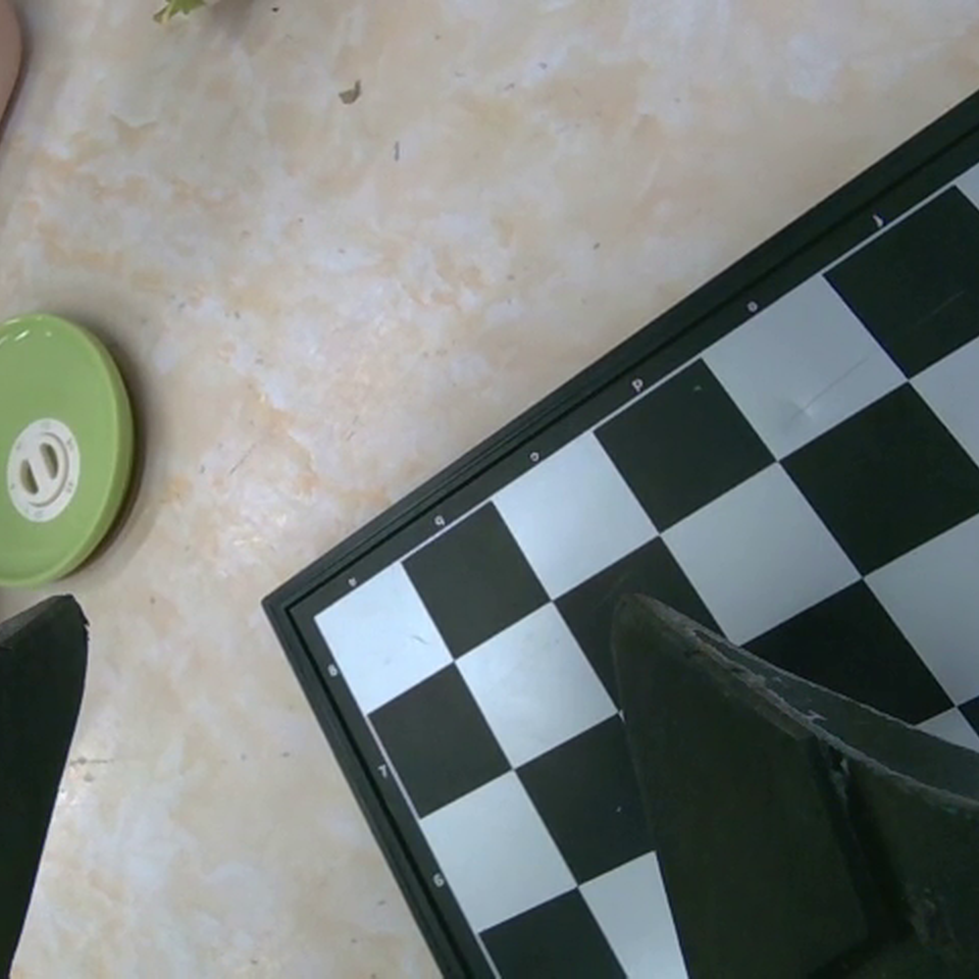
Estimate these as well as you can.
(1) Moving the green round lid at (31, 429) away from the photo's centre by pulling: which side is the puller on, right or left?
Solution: Left
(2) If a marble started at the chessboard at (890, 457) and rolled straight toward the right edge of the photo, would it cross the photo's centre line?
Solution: No
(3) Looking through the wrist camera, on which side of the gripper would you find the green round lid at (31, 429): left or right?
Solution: Left
